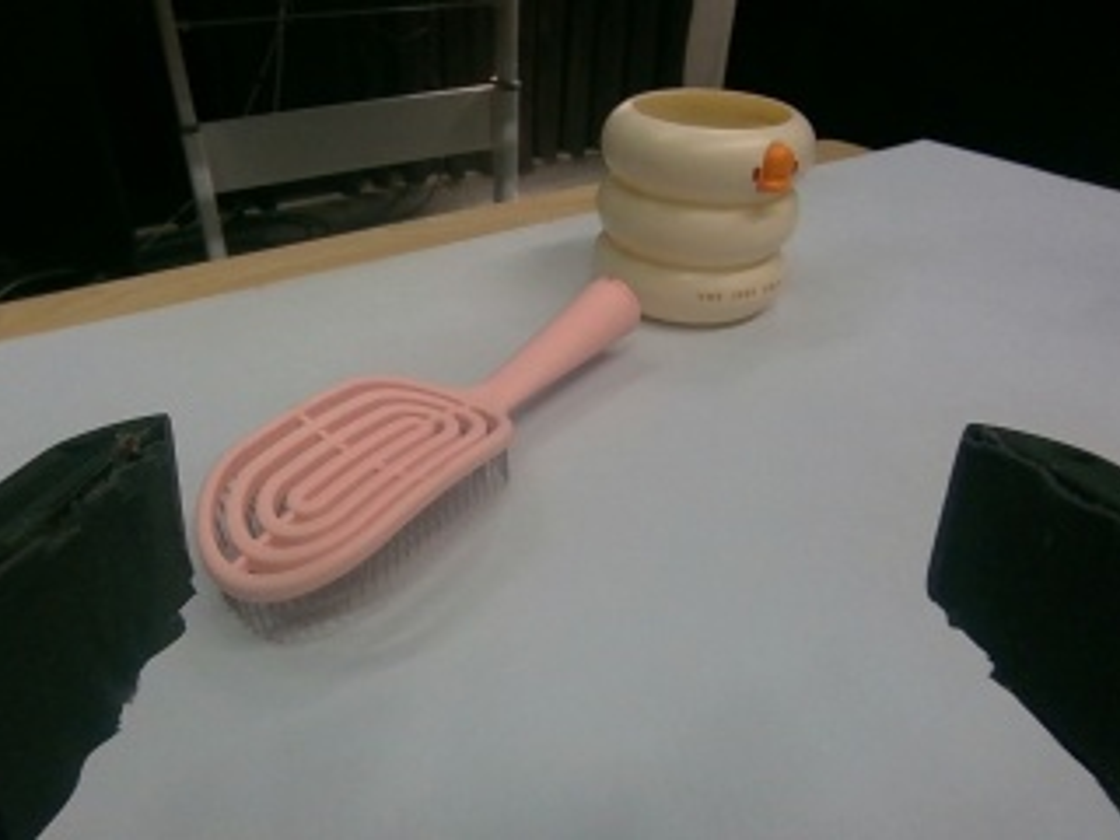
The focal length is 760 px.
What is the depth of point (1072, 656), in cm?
7.3
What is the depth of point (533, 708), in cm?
21.5
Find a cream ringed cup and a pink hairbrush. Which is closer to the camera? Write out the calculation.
Cream ringed cup: at (708, 194), depth ≈ 35.0 cm
Pink hairbrush: at (393, 463), depth ≈ 25.0 cm
Compare the depths: 25.0 < 35.0
Closer to the camera: pink hairbrush
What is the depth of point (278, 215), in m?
2.128
